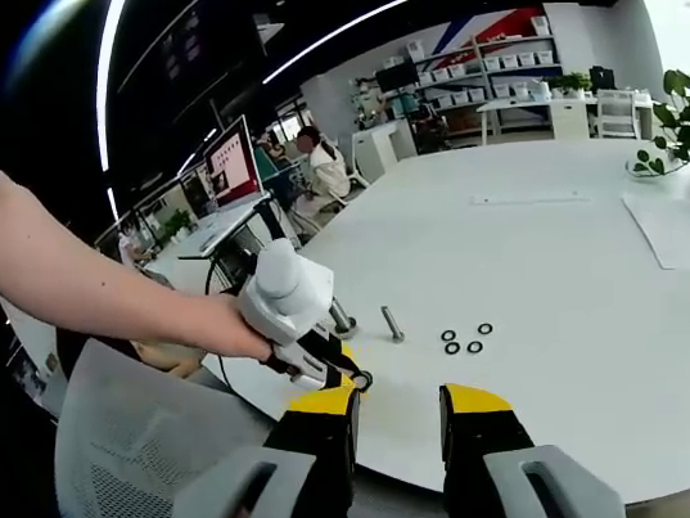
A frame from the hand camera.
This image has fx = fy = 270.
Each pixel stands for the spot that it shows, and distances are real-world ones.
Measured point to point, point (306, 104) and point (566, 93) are 5.87 metres apart.
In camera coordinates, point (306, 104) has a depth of 6.17 metres.
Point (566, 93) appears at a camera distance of 2.17 metres.
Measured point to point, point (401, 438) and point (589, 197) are 0.61 metres apart.
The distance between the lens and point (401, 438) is 0.23 metres.
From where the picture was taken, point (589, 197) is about 0.41 metres away.
